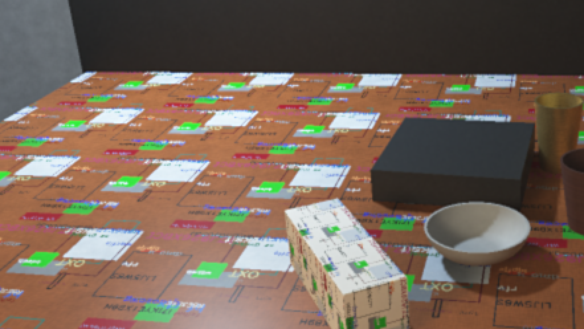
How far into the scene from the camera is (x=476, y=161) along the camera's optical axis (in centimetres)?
108.8

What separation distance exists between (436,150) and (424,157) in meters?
0.03

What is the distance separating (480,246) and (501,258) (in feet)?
0.23

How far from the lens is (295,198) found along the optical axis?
114.9cm

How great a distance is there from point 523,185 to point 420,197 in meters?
0.14

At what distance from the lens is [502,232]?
3.200 feet

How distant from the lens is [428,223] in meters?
0.97

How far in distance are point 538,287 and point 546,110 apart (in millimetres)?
316

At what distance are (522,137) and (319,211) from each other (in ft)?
1.25

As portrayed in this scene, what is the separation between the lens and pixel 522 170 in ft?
3.43

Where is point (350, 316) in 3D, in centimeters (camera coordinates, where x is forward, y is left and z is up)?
(78.9, -5.8, -14.9)

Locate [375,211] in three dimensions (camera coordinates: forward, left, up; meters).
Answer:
(1.087, -0.114, -0.064)

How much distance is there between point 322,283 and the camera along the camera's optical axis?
84.8cm

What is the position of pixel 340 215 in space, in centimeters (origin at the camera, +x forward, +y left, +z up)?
(92.8, -5.7, -5.9)

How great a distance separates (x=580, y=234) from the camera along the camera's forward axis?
972 millimetres

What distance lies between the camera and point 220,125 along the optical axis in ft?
4.77

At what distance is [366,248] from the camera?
2.797 feet
